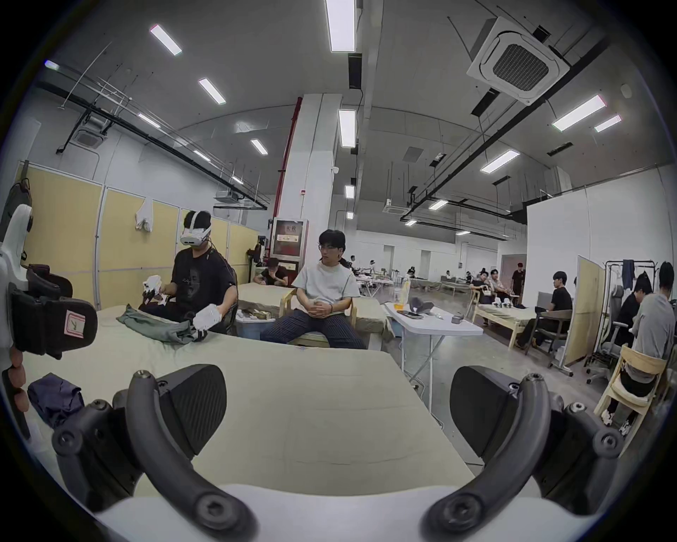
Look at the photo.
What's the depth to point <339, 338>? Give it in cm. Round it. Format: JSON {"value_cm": 121}
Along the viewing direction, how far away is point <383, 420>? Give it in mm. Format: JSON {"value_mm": 514}
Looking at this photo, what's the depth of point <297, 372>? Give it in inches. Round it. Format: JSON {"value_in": 30}
